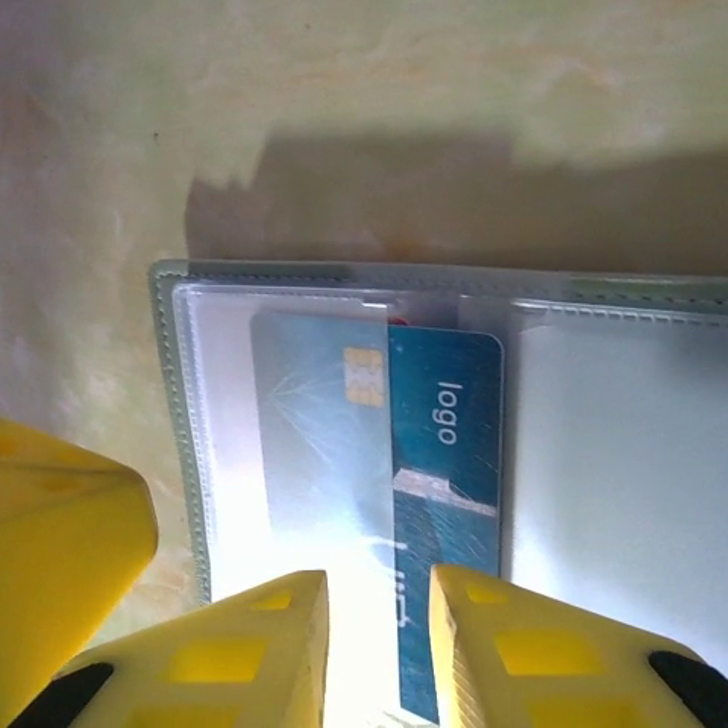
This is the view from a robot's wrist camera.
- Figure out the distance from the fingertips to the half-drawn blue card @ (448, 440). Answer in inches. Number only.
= 1.1
